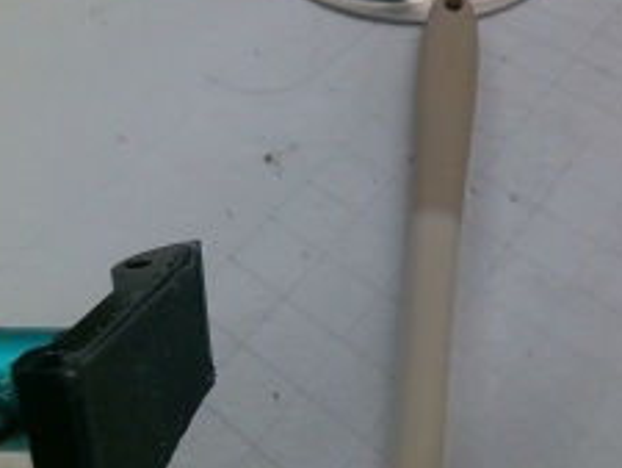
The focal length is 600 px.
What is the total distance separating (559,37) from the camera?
248 mm

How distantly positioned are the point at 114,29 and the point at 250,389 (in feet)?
0.58

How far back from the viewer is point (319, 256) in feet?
0.65

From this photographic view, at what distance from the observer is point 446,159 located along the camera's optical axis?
196 millimetres

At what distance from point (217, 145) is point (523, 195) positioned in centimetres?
11.4

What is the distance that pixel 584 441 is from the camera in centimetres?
15.8

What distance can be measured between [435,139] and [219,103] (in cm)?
8.9

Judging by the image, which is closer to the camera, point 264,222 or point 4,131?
point 264,222

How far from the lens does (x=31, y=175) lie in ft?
0.75

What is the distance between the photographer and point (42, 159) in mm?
233

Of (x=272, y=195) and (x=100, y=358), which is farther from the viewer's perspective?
(x=272, y=195)

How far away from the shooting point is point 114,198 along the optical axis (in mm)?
221

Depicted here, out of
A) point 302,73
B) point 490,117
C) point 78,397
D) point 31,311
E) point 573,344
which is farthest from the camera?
point 302,73

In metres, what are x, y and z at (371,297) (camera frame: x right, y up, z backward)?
(0.020, -0.020, -0.189)

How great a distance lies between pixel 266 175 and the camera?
0.22m

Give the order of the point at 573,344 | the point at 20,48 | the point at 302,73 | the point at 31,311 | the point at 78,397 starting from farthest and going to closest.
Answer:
1. the point at 20,48
2. the point at 302,73
3. the point at 31,311
4. the point at 573,344
5. the point at 78,397

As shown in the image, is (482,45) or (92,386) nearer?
(92,386)

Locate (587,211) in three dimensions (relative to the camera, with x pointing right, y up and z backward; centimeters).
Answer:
(9.6, 0.8, -19.9)

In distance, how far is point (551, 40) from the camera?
0.25 meters

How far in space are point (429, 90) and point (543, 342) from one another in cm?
9.8

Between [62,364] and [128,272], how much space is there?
2.5cm

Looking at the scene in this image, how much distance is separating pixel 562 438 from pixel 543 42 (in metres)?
0.17

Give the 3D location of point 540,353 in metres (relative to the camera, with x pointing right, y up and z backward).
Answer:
(0.069, -0.036, -0.173)
